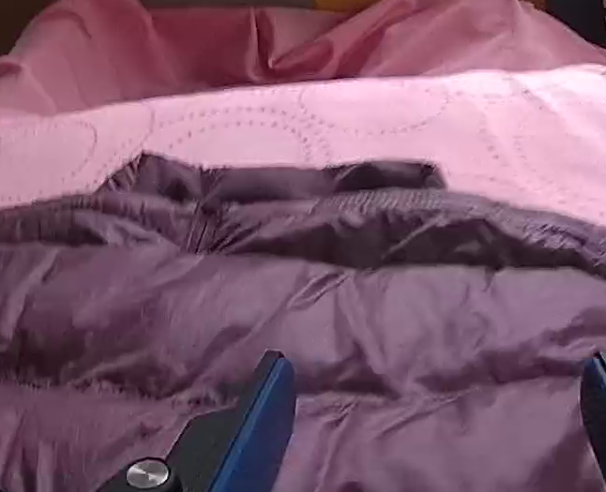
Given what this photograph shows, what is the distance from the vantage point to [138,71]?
84.9cm

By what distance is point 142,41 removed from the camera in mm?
844

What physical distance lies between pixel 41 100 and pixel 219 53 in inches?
11.41

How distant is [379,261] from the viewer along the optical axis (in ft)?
0.778

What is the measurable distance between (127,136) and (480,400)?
0.324 m

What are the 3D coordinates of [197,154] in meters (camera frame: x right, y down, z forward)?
(-0.070, -0.058, 0.369)

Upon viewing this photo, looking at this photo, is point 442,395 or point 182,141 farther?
point 182,141

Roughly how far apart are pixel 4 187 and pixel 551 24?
2.281ft

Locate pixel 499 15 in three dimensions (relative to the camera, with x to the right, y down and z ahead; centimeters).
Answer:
(25.4, -31.2, 69.8)

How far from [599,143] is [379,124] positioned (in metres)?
0.136

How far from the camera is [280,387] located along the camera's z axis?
0.120 meters

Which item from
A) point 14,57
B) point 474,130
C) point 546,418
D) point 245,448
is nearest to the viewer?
point 245,448

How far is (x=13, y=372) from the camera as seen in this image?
0.740ft

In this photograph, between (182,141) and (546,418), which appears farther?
(182,141)

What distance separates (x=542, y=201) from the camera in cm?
27.5

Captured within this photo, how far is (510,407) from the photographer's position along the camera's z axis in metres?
0.171

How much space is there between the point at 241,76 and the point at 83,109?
0.239 m

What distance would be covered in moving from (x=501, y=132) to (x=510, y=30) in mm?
446

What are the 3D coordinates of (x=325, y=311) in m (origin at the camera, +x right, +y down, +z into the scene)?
(0.008, 0.025, 0.217)

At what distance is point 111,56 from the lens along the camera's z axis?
32.38 inches

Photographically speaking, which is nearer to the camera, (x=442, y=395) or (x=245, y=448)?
(x=245, y=448)

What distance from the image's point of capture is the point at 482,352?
18.9 centimetres

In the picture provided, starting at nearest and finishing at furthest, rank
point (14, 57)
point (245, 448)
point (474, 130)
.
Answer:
point (245, 448) → point (474, 130) → point (14, 57)
